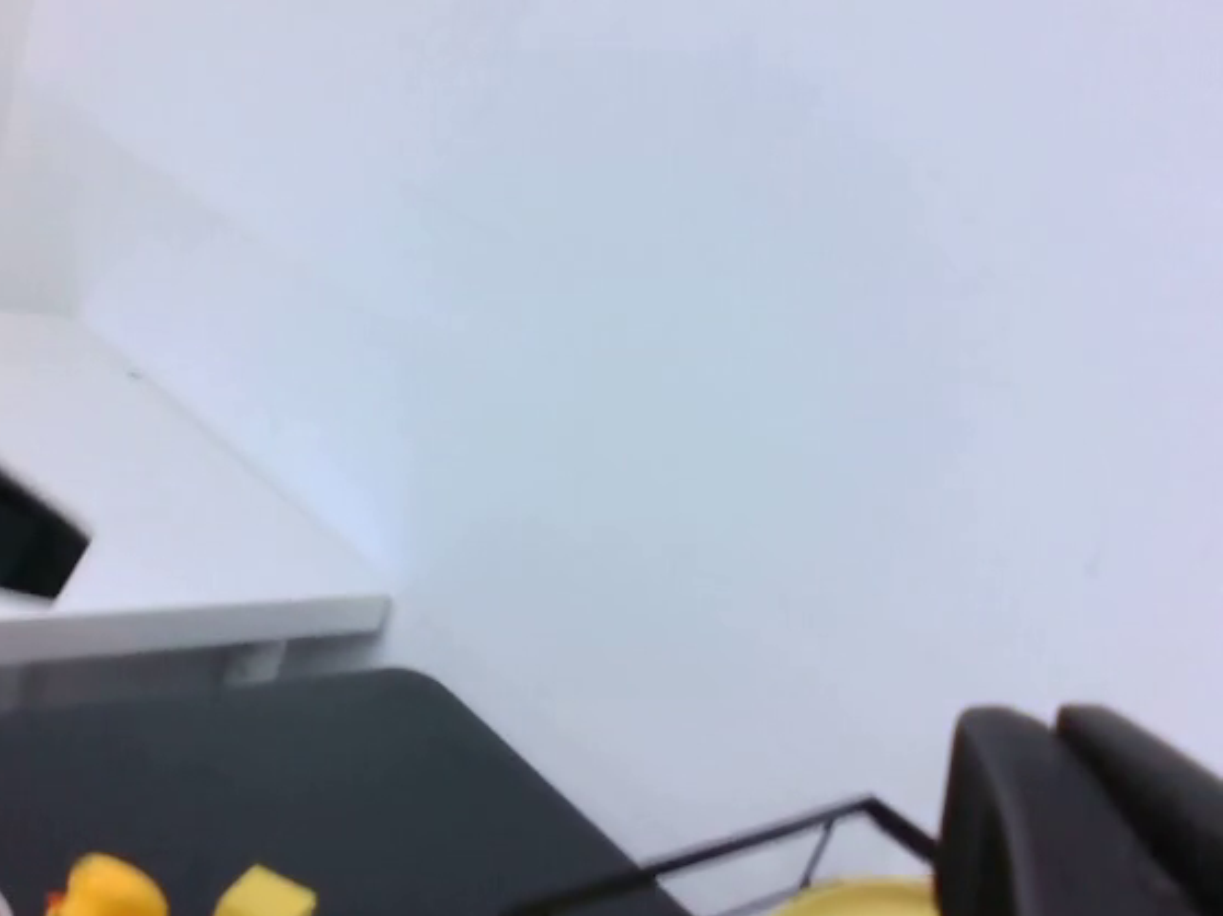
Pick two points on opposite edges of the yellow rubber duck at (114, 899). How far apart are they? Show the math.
Actual size ≈ 5.0 cm
Edges: (49, 899), (165, 899)
Apparent size = 165 − 49 = 116 px
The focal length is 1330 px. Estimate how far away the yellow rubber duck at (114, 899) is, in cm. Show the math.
Distance = focal length × actual size / apparent size = 1330 × 5.0 / 116 = 57.3 cm
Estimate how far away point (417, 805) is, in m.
0.735
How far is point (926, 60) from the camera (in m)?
0.728
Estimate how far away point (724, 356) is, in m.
0.822
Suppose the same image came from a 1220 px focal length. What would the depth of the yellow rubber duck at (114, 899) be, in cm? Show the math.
Distance = focal length × actual size / apparent size = 1220 × 5.0 / 116 = 52.6 cm
